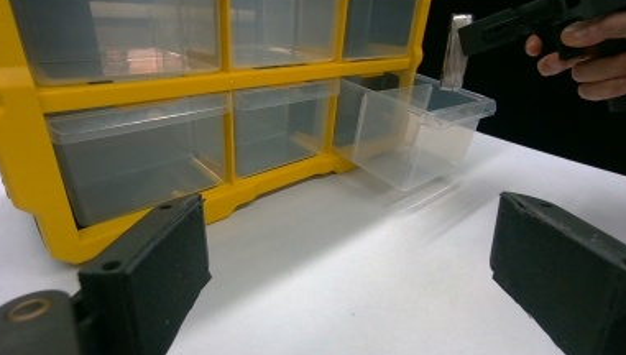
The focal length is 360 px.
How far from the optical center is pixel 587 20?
0.25 m

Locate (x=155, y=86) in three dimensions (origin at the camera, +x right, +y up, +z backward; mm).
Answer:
(-101, 58, -230)

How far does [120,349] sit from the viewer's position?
0.205 ft

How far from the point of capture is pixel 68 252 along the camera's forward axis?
0.742 feet

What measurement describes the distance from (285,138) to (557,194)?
1.091ft

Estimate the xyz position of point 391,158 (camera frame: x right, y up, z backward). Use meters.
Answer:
(0.072, 0.017, -0.326)

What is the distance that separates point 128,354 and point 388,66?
38.1cm

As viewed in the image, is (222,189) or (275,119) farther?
(275,119)

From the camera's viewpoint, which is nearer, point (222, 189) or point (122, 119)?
point (122, 119)

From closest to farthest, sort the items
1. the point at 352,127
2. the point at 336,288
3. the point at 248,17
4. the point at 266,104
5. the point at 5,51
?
the point at 5,51
the point at 336,288
the point at 248,17
the point at 266,104
the point at 352,127

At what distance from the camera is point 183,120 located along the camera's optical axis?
246 mm

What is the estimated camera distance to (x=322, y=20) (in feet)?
1.05

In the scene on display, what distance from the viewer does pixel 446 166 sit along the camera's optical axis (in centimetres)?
36.2

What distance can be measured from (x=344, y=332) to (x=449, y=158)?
21.7 cm

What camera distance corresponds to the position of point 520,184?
430 mm

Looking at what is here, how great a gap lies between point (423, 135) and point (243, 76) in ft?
0.50

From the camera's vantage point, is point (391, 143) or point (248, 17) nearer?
point (248, 17)

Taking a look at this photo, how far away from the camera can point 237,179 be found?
0.32m

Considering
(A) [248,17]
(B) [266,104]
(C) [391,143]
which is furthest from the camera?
(C) [391,143]

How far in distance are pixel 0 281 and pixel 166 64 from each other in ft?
0.56

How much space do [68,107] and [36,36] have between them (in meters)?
0.04

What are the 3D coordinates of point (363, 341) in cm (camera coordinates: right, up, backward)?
(3.0, -9.8, -20.9)

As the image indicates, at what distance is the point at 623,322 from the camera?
0.219 feet
